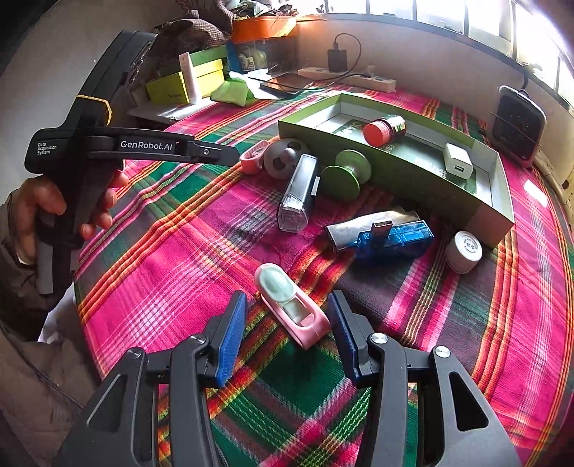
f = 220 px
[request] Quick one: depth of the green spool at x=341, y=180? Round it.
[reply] It's 16 cm away.
